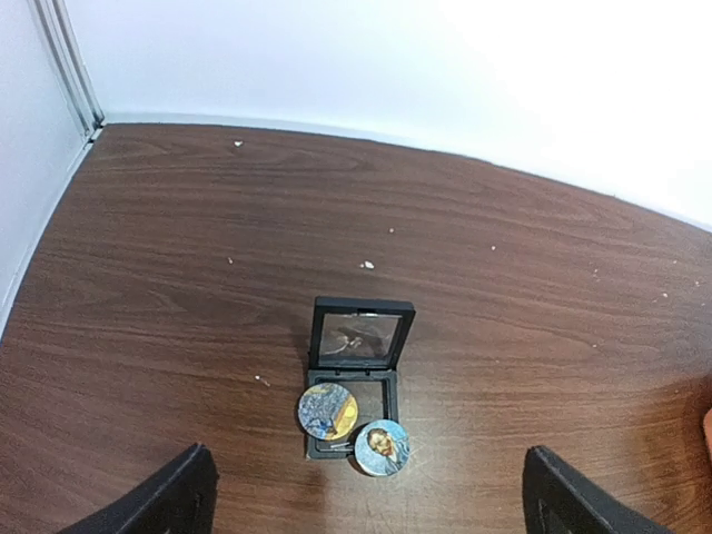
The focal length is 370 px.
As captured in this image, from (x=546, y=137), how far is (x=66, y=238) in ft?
1.931

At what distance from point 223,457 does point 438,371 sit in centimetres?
18.9

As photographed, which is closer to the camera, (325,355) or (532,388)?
(325,355)

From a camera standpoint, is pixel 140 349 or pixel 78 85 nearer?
pixel 140 349

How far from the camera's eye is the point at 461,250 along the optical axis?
37.2 centimetres

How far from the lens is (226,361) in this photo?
28.3 cm

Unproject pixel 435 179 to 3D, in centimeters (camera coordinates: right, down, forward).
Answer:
(8.1, -11.3, 41.5)

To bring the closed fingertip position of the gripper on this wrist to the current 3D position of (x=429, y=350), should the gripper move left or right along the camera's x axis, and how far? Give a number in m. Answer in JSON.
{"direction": "right", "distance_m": 0.055}

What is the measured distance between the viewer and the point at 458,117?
0.425 m

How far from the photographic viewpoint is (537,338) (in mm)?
337

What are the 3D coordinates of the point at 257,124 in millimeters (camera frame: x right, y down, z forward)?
(-132, -188, 420)

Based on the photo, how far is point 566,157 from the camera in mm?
457

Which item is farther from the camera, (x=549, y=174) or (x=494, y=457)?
(x=549, y=174)

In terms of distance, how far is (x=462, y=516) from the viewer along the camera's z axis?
0.250m

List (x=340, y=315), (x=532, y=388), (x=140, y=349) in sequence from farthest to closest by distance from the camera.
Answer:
1. (x=532, y=388)
2. (x=140, y=349)
3. (x=340, y=315)

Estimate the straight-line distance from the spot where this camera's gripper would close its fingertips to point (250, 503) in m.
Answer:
0.200

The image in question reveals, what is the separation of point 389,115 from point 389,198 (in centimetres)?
12.2

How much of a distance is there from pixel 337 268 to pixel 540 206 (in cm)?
27.1

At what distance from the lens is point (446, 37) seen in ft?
1.100

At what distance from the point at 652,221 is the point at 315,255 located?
0.521 meters

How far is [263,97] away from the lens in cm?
41.0

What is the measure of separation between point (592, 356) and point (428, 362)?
18.6cm

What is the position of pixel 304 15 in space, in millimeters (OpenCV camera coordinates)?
(-63, -274, 320)

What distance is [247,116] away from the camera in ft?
1.393

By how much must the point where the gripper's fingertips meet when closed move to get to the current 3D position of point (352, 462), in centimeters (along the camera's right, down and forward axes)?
(-1.1, 8.7, 16.9)

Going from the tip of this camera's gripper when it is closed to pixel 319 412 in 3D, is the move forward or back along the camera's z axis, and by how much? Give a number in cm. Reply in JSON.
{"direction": "forward", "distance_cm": 16.9}

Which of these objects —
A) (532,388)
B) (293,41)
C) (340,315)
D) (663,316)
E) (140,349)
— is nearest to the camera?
(340,315)
